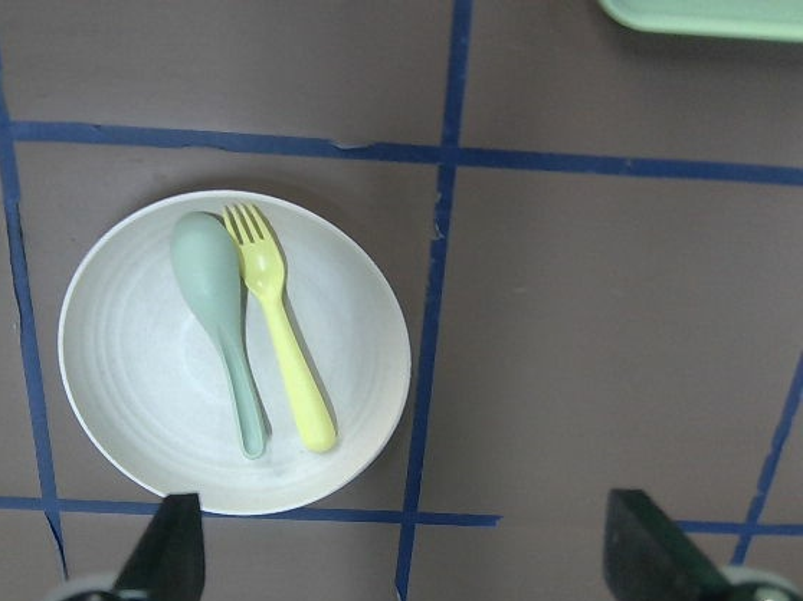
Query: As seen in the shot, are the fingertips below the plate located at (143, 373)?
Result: Yes.
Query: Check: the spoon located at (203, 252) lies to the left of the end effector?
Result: Yes.
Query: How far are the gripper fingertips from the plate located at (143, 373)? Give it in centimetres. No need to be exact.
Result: 29 cm.
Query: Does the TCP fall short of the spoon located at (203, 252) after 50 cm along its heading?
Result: No.
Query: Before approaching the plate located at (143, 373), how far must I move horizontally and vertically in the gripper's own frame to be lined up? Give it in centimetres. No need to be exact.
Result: Left 14 cm, down 3 cm.
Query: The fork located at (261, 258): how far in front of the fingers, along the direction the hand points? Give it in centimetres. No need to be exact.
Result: 23 cm.
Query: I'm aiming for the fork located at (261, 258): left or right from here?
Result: Left.
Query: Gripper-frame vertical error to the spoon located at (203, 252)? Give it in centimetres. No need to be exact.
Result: Up 4 cm.
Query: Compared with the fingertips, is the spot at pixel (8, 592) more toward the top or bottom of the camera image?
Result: Bottom.
